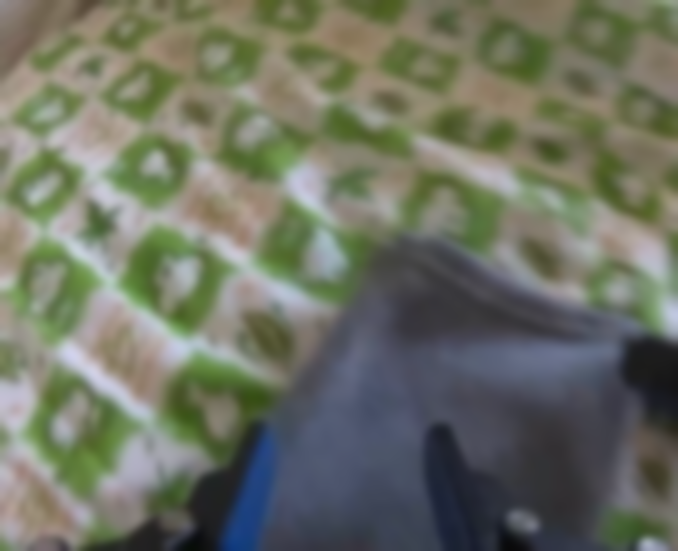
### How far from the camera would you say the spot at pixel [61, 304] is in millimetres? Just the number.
205

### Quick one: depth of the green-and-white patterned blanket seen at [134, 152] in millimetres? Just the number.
250

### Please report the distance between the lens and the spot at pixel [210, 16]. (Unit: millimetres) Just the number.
315

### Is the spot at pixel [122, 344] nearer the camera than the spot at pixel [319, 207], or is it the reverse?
spot at pixel [122, 344]

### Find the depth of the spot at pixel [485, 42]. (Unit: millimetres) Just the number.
297

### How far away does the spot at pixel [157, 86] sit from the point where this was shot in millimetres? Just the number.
278

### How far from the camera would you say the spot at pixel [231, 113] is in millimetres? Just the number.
269

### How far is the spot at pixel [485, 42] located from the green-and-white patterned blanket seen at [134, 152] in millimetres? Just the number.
262

